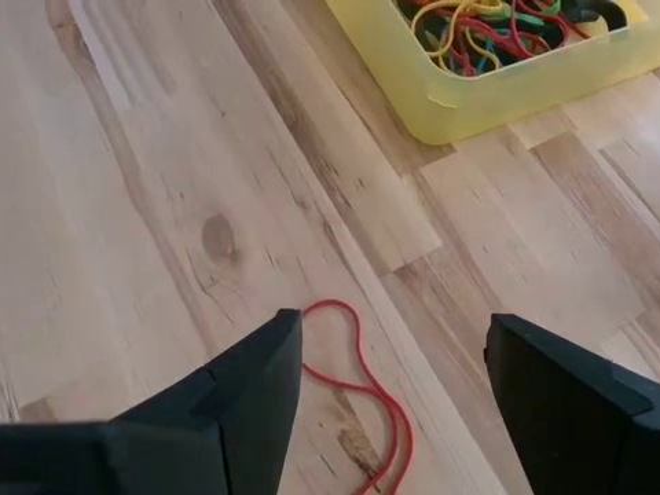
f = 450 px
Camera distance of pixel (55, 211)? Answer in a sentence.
Relative to the camera, pixel (55, 211) sits at a depth of 9.6 inches.
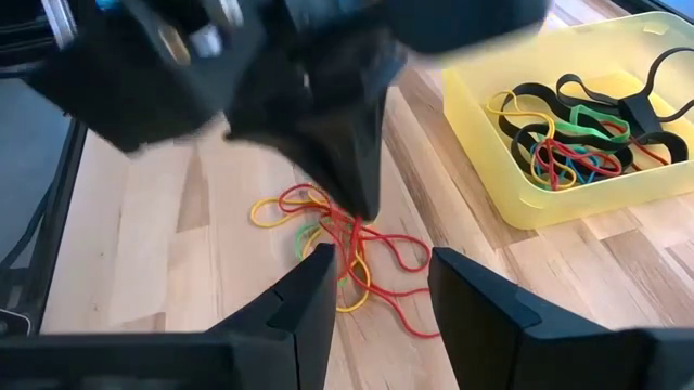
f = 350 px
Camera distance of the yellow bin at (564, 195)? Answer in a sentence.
Relative to the camera, the yellow bin at (564, 195) sits at a depth of 9.7 inches.
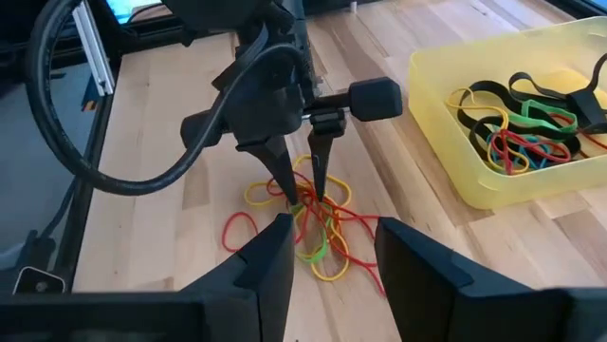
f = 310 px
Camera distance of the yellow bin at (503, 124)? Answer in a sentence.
Relative to the camera, the yellow bin at (503, 124) sits at a depth of 12.4 inches.
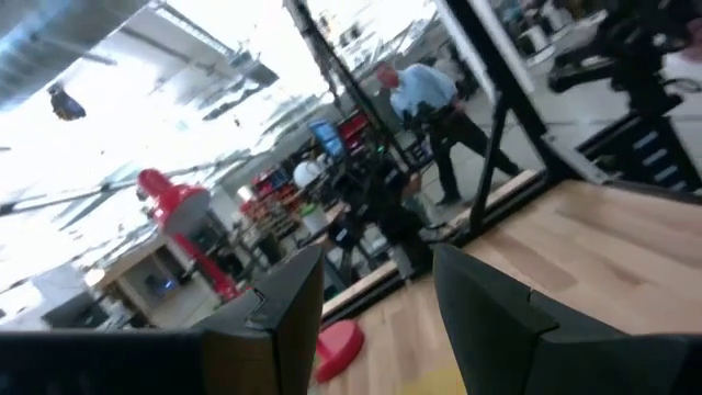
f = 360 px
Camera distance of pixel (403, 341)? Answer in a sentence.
Relative to the camera, pixel (403, 341) sits at a depth of 24.3 inches.
